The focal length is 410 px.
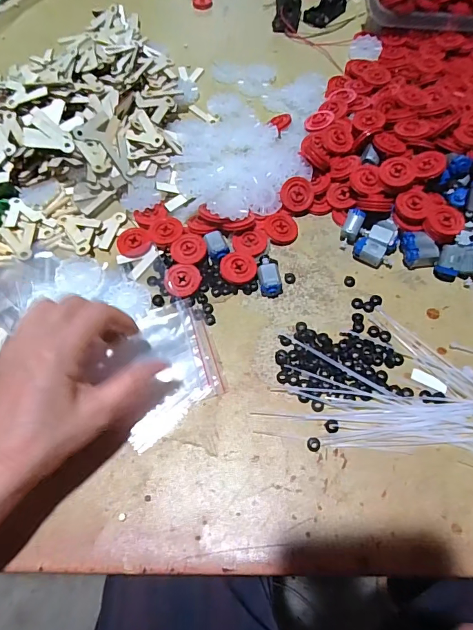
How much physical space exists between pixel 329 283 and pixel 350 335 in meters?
0.054

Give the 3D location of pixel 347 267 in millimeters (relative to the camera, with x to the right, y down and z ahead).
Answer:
(104, -44, 379)

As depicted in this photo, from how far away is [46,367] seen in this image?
250 mm

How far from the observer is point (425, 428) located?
30.7cm

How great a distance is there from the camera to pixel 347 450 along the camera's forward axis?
0.992ft

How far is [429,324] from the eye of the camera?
1.152 feet

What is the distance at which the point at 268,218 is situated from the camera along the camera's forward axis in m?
0.393

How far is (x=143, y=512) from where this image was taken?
28.6 centimetres

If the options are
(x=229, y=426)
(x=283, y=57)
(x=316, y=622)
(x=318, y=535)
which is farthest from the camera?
(x=316, y=622)

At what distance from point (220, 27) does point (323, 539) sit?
0.623 metres

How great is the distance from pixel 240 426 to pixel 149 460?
72 mm

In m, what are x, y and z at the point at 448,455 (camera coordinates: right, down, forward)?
(0.156, 0.103, 0.300)

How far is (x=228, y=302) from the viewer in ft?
1.195

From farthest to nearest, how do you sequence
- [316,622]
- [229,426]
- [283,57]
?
[316,622] > [283,57] > [229,426]

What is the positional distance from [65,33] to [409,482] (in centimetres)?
67.3

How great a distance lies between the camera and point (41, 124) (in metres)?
0.410

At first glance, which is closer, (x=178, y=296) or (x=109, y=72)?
(x=178, y=296)

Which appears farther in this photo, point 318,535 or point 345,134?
point 345,134

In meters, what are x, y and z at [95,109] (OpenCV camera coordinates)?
(-0.151, -0.219, 0.435)

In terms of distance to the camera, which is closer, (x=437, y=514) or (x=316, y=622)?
(x=437, y=514)

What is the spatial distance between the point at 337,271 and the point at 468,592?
38.4cm

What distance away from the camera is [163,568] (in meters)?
0.269

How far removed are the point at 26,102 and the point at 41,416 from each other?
341mm
